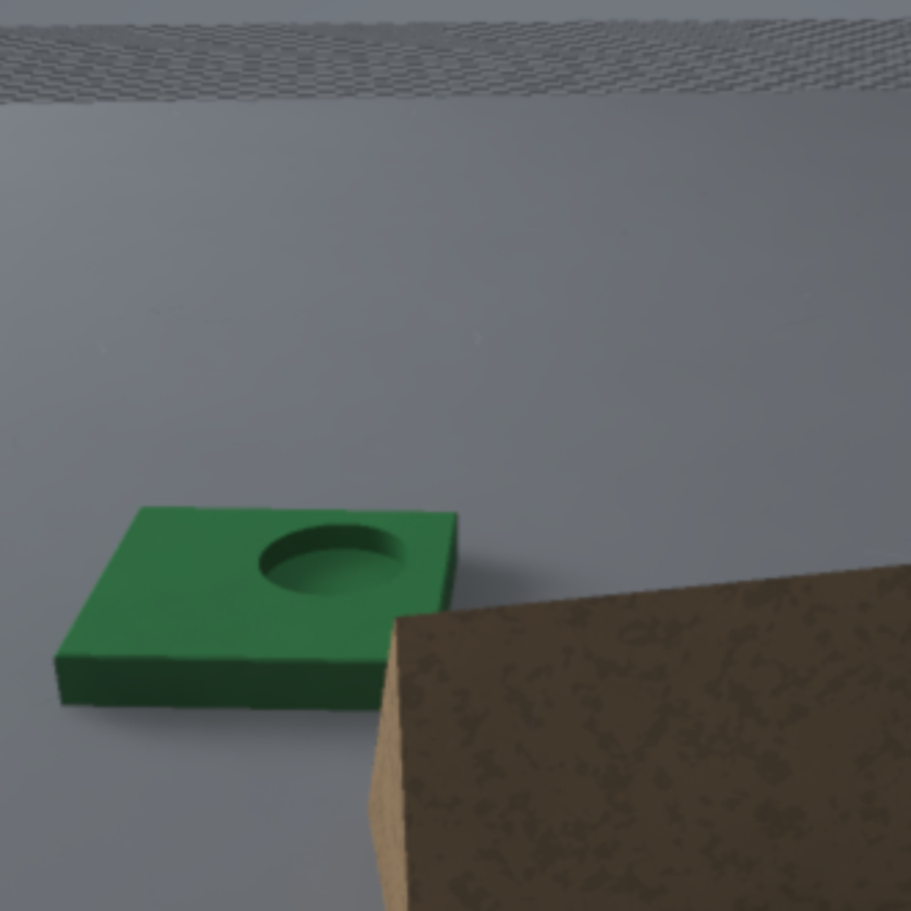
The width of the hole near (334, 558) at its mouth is 0.029 m.
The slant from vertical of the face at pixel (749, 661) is 0°.
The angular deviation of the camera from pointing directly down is 65°.
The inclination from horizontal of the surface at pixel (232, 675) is 89°.
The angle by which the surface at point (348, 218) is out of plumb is 90°.
